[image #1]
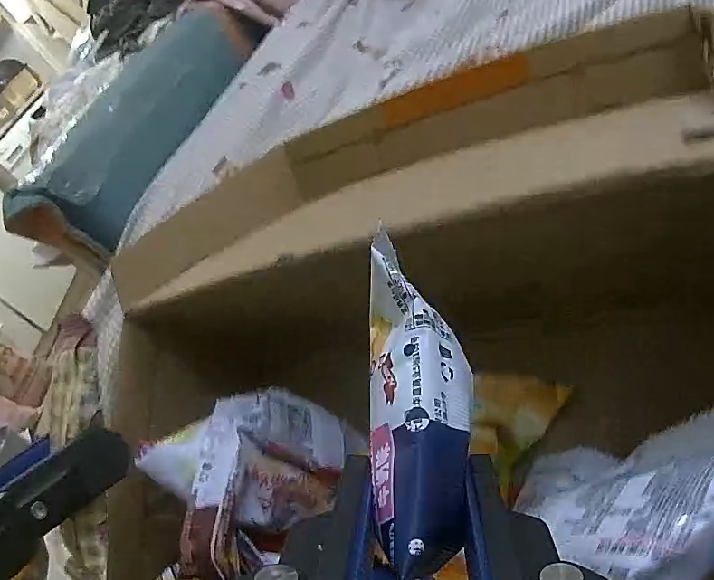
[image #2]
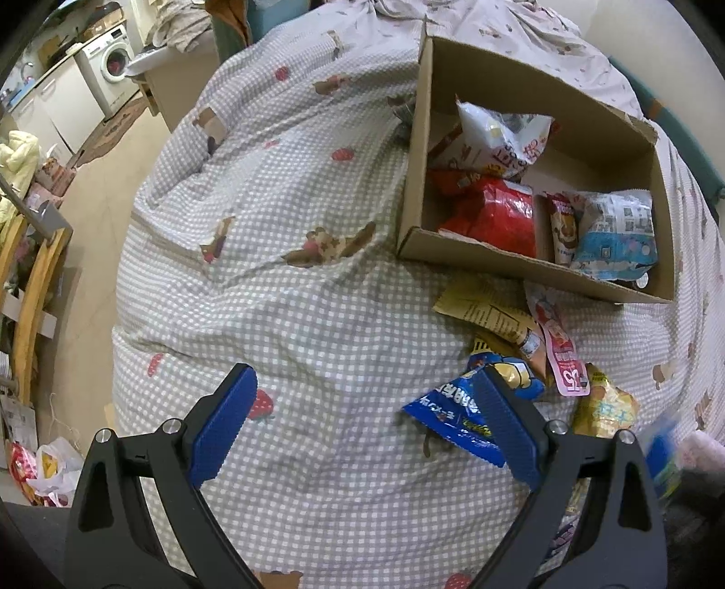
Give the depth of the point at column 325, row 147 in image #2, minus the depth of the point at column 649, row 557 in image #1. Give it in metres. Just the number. 0.164
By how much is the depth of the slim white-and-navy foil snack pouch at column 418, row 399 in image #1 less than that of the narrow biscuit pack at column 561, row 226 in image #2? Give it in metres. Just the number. 0.115
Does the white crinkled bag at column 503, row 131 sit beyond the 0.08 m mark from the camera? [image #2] yes
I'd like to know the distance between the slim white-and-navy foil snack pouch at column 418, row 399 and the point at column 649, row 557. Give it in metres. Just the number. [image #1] 0.068
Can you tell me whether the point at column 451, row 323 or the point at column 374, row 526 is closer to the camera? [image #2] point at column 374, row 526
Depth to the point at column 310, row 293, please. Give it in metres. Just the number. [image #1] 0.224
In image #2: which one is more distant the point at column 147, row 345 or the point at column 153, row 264 point at column 153, row 264
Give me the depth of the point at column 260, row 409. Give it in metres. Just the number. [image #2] 0.173
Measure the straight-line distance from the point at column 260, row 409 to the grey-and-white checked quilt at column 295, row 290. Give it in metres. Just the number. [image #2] 0.089
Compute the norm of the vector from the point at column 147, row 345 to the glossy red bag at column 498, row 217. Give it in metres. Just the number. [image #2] 0.297
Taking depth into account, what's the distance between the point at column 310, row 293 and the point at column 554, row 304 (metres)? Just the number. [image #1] 0.100
